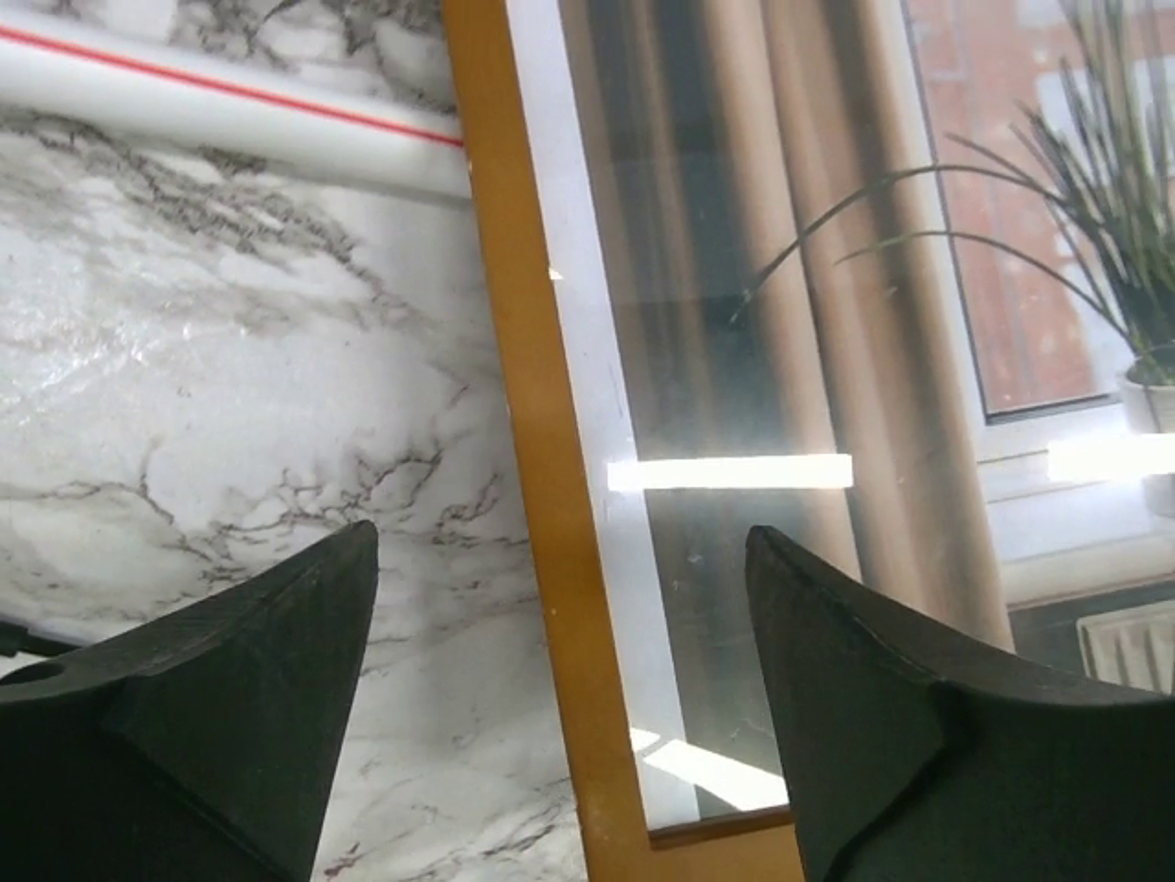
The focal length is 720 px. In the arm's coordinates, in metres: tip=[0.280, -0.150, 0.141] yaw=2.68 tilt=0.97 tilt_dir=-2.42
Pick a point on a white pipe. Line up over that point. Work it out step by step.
White pipe: pixel (63, 68)
Where the gripper would land: (404, 502)
Gap right in the picture ≈ -0.099 m
Gap up in the picture ≈ 0.120 m
Picture right, in the arm's axes = (cos(yaw), sin(yaw)) = (cos(2.68), sin(2.68)) = (-0.895, 0.445)
Picture up, in the arm's axes = (-sin(yaw), cos(yaw)) = (-0.445, -0.895)
Move = gap right × picture right + gap up × picture up = -0.099 × (-0.895, 0.445) + 0.120 × (-0.445, -0.895) = (0.035, -0.151) m
New position = tip + move = (0.280, -0.150) + (0.035, -0.151) = (0.315, -0.301) m
Length of the move = √(0.035² + (-0.151)²) = 0.155 m
Lined up to begin with (within 0.02 m)? 0.155 ≥ 0.02, so no
